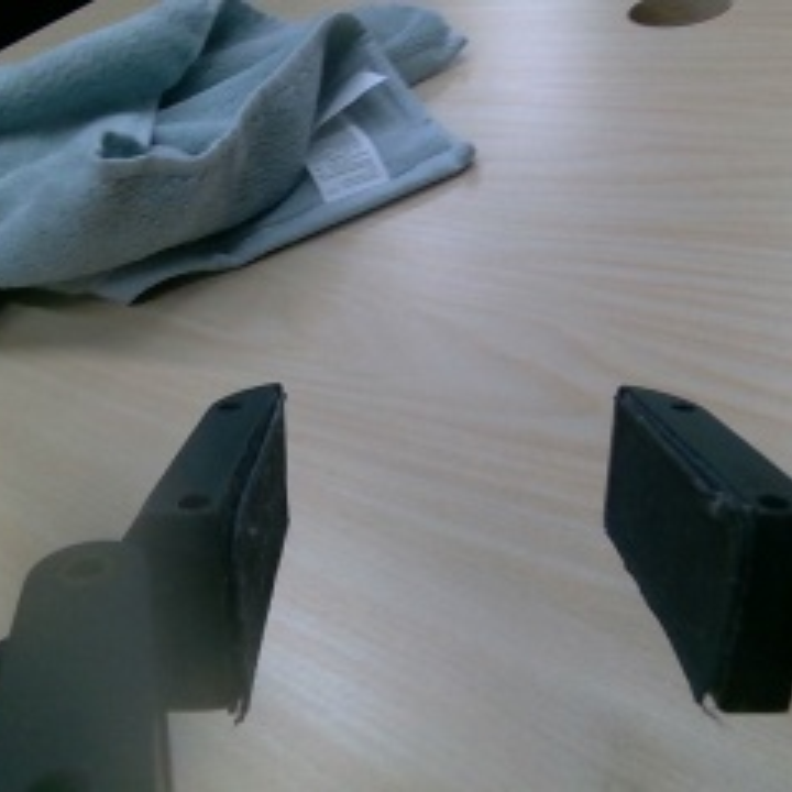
farther object (the towel | the small white tag @ (344, 160)) ... small white tag
the small white tag @ (344, 160) grip opening (cm) ... 3
